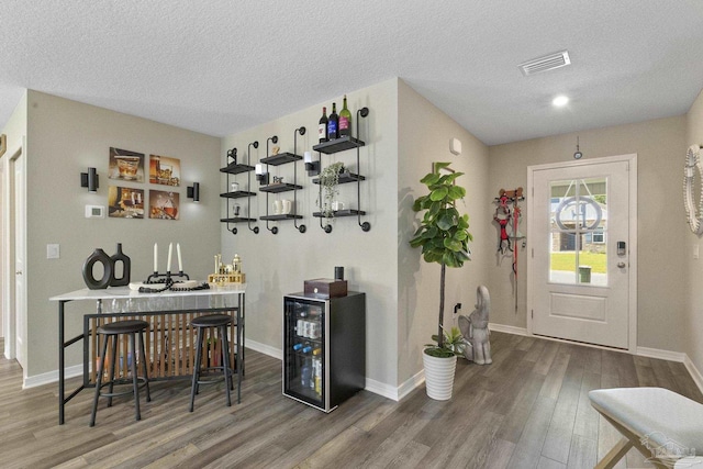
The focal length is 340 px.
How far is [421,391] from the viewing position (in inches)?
114

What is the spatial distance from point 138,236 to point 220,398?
2.01 m

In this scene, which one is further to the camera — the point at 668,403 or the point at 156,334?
the point at 156,334

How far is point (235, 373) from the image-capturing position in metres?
3.18

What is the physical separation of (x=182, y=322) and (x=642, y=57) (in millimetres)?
4043

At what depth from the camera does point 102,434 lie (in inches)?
88.3

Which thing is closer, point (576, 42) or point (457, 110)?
point (576, 42)

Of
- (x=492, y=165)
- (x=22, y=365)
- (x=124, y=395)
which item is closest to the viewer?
(x=124, y=395)

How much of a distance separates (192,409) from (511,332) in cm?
388

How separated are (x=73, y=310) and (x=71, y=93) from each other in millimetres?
1972

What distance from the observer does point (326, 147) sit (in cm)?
304

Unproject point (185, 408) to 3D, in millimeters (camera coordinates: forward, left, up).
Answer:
(2588, 1252, -1306)

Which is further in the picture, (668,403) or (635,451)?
(635,451)

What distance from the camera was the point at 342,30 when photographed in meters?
2.13

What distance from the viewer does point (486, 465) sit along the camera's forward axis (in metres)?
1.96

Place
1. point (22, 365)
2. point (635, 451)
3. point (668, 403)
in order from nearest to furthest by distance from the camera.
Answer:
point (668, 403)
point (635, 451)
point (22, 365)

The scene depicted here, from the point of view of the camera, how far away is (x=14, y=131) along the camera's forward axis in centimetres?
341

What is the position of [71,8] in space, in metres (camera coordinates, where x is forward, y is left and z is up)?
(1.92, 1.56, 1.27)

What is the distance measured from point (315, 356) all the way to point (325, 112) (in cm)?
211

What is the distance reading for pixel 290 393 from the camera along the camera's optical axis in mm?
2775

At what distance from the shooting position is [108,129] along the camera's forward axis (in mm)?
3465

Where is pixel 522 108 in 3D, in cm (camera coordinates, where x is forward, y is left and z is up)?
(336, -167, 124)

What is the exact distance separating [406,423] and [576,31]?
109 inches
